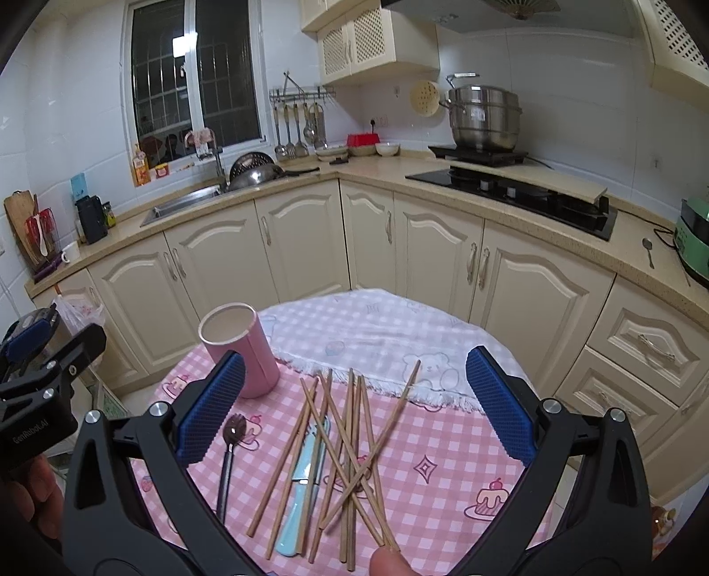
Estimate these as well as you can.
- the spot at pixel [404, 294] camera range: 119.6 centimeters.
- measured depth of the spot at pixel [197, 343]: 120.0 centimeters.
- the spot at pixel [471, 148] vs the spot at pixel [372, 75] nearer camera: The spot at pixel [471, 148].
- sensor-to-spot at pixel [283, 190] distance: 117.3 centimeters.
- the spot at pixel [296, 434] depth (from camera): 28.3 centimeters.
